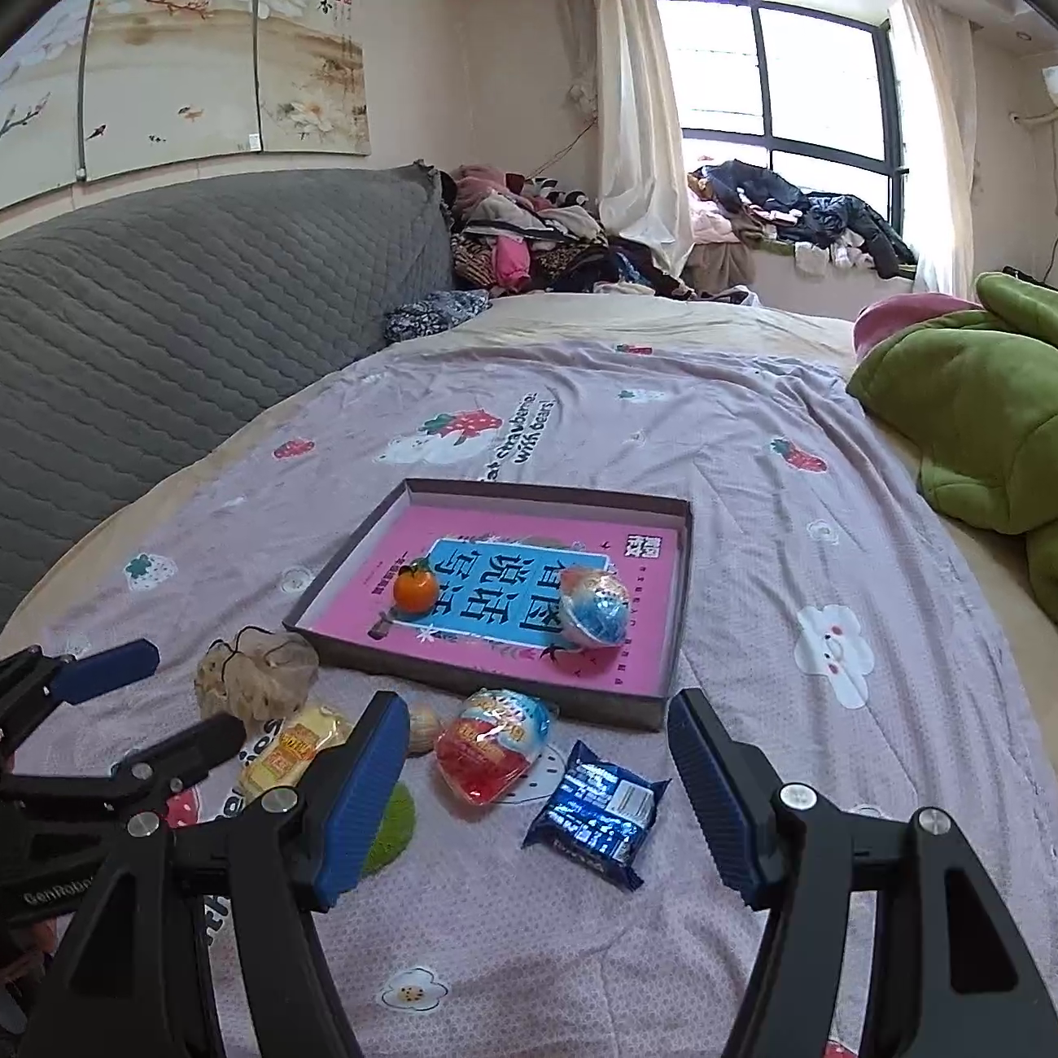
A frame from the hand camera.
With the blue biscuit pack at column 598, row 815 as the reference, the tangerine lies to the left in the picture.
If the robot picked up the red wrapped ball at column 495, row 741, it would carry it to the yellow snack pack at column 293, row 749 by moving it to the left in the frame.
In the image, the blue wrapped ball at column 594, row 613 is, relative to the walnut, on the right.
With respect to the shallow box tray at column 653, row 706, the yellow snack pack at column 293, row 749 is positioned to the left in the frame.
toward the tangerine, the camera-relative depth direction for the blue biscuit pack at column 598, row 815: farther
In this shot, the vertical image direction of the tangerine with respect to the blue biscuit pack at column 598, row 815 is up.
